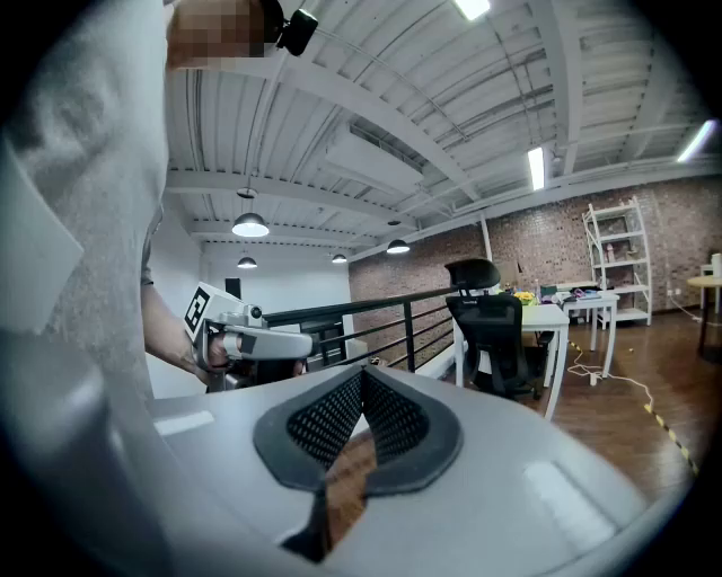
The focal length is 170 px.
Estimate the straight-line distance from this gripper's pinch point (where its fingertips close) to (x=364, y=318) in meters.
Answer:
7.000

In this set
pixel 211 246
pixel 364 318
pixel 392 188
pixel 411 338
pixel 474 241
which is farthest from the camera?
pixel 364 318

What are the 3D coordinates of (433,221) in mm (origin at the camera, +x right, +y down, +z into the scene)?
(1979, -1750, 4367)

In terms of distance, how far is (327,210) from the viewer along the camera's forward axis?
3.768 metres

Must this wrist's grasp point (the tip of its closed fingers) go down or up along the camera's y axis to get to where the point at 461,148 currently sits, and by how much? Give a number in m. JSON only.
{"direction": "up", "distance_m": 2.081}

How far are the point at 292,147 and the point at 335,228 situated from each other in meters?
3.161

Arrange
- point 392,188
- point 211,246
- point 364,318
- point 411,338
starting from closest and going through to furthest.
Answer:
1. point 411,338
2. point 392,188
3. point 211,246
4. point 364,318

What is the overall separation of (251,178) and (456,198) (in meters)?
4.127

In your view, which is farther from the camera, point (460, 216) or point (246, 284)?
point (246, 284)

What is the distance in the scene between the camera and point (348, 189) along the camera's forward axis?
3002 millimetres

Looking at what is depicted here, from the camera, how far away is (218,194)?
2333mm

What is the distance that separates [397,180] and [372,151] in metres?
0.768

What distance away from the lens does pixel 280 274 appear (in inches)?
221.31

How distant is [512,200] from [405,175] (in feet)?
8.465

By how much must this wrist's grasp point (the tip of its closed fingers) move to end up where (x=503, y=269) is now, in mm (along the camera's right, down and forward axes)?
(1651, -223, 1542)

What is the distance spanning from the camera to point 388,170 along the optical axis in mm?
2116

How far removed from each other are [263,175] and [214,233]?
2.295m

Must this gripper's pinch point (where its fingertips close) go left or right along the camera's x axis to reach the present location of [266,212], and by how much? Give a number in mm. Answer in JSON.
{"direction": "left", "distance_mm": 2161}

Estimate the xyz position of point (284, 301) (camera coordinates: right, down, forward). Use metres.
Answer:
(-2.729, 0.600, 5.694)

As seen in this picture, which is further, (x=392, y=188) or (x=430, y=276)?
(x=430, y=276)

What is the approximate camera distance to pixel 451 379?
1.701 m

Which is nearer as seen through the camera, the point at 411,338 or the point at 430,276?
the point at 411,338

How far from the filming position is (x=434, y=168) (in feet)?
8.020

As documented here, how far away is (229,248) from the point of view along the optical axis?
4.613m

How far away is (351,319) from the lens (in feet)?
25.223

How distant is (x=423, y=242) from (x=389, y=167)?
297.5 cm

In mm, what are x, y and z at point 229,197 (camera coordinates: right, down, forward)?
(-2502, -1639, 2533)
